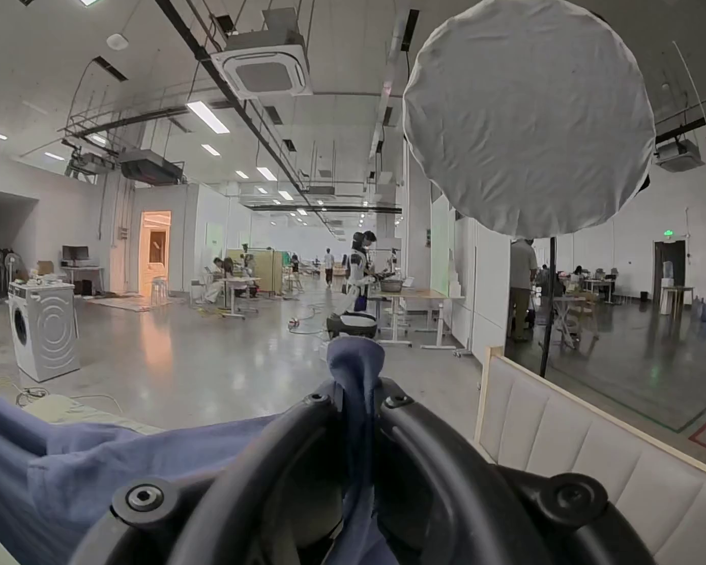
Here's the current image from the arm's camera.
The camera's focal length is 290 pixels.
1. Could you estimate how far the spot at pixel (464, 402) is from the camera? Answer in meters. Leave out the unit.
2.181
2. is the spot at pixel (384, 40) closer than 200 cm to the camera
No
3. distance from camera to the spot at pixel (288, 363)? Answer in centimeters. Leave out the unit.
316.5
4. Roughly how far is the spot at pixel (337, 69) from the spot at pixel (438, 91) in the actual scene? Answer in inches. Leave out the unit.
222.9
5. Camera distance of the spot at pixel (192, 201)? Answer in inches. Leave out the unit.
246.5
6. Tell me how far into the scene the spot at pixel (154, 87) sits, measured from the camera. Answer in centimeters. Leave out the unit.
453.7
